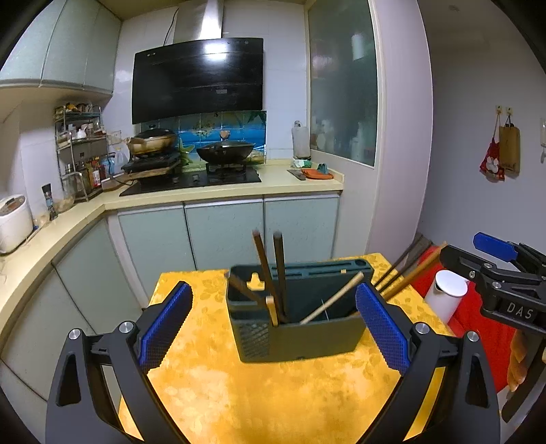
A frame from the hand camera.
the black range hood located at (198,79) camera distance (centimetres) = 98
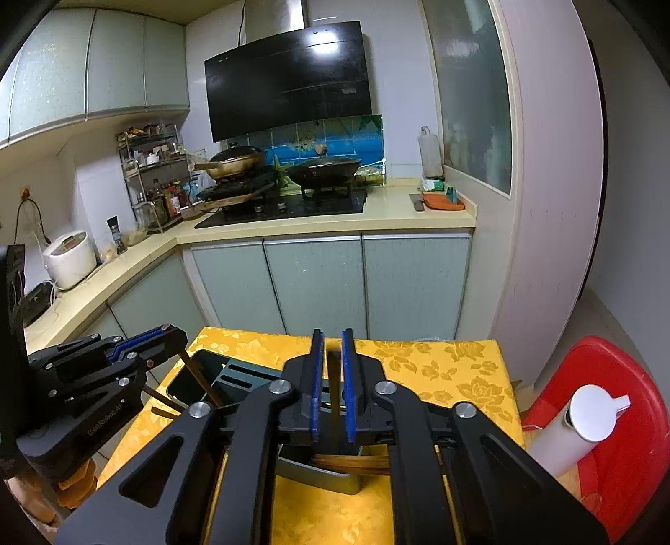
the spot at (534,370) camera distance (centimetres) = 69
